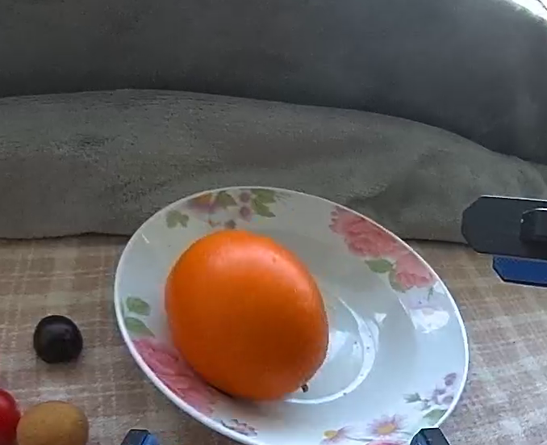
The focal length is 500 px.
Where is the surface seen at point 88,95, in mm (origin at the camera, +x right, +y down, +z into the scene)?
(-108, -78, 275)

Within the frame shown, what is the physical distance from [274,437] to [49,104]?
21.6 cm

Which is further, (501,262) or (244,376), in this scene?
(244,376)

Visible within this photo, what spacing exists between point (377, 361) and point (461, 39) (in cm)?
24.1

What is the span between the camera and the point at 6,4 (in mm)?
233

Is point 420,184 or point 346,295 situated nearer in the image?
point 346,295

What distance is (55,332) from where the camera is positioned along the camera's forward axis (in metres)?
0.205

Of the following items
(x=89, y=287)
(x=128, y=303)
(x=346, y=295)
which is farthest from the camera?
(x=346, y=295)

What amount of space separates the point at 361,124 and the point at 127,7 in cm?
17.2

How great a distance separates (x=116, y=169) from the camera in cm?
27.0

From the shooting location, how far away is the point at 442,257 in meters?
0.366

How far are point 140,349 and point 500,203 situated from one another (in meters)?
0.146

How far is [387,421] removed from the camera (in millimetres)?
201

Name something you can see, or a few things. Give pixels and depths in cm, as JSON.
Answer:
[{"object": "plate", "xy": [427, 371], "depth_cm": 23.4}]

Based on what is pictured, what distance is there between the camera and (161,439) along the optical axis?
0.195 m

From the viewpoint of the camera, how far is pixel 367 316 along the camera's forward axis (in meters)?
0.273

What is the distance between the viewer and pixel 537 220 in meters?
0.134

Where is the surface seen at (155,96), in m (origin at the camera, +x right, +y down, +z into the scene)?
(-0.070, -0.077, 0.288)
